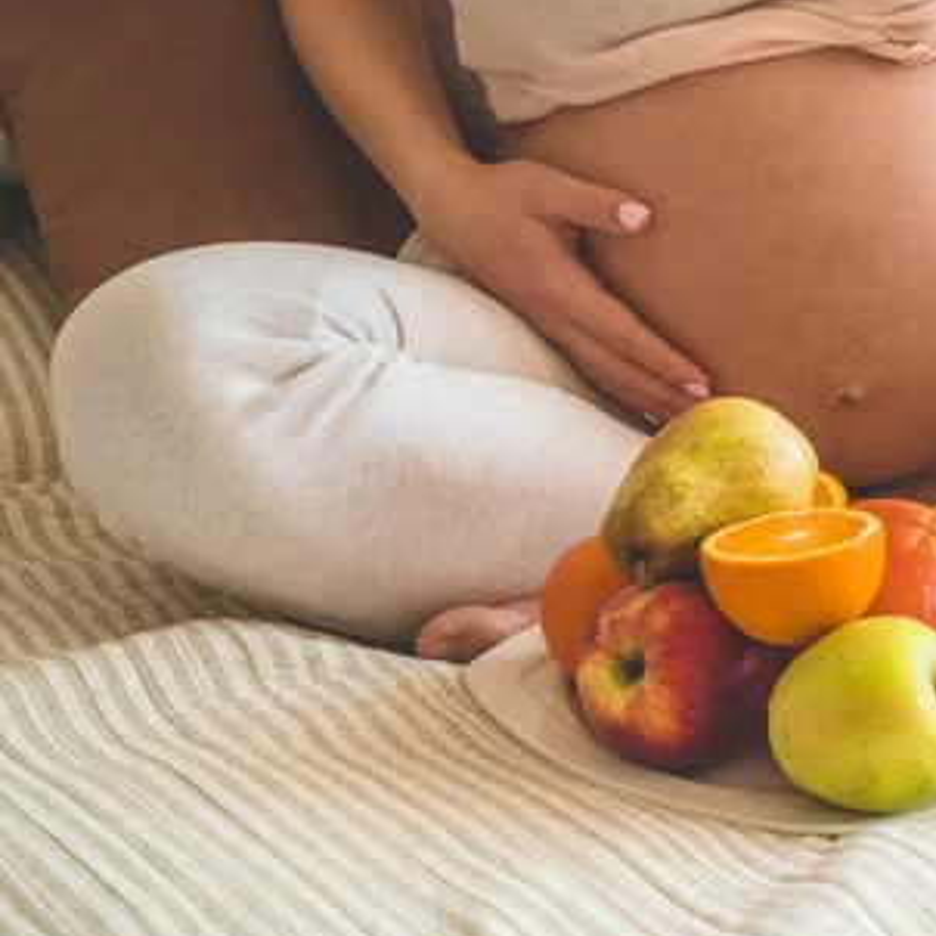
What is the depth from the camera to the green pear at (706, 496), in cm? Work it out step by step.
Edge pixels: (605, 547), (801, 432)
Physical span across the view: about 8.7 cm
Span in pixels = sqrt((801 - 605)^2 + (547 - 432)^2) = 227 px
Focal length: about 4120 px
Distance from the camera = focal length * physical span / span in pixels = 4120 * 8.7 / 227 = 157.9 cm
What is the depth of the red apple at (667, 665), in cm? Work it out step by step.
Edge pixels: (575, 666), (783, 666)
Physical span across the view: about 7.8 cm
Span in pixels = 783 - 575 = 208 px
Distance from the camera = focal length * physical span / span in pixels = 4120 * 7.8 / 208 = 154.5 cm
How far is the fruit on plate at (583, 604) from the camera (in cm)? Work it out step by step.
Edge pixels: (599, 535), (569, 680)
Physical span across the view: about 5.8 cm
Span in pixels = sqrt((599 - 569)^2 + (680 - 535)^2) = 148 px
Distance from the camera = focal length * physical span / span in pixels = 4120 * 5.8 / 148 = 161.5 cm
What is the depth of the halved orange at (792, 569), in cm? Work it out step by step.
Edge pixels: (700, 570), (885, 570)
Physical span across the view: about 6.9 cm
Span in pixels = 885 - 700 = 185 px
Distance from the camera = focal length * physical span / span in pixels = 4120 * 6.9 / 185 = 153.7 cm
